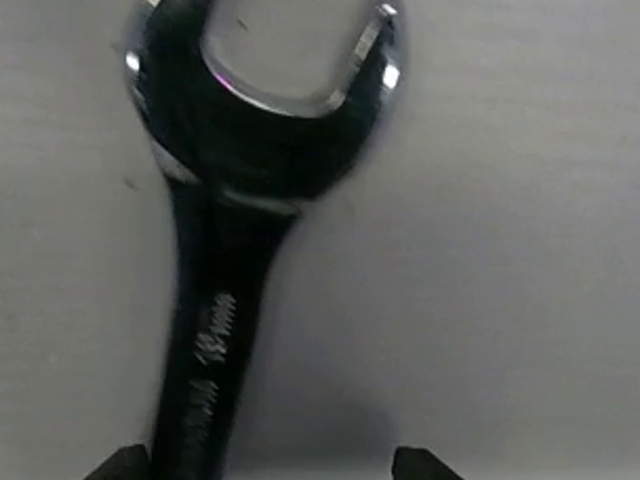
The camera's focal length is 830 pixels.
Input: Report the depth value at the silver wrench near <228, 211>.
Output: 0.127 metres
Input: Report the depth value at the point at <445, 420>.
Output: 0.152 metres
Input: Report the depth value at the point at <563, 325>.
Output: 0.146 metres
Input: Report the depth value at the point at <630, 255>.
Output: 0.141 metres
